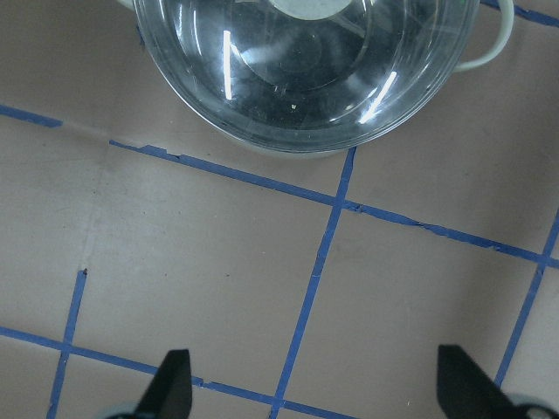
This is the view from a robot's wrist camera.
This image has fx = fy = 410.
Along the approach direction, how far must the gripper still advance to reach the lid near (293,76) (centimeters)?
Answer: About 23.9cm.
How should the TCP move vertically in its camera image, up or down, to point straight at the lid near (293,76)?
Answer: Up.
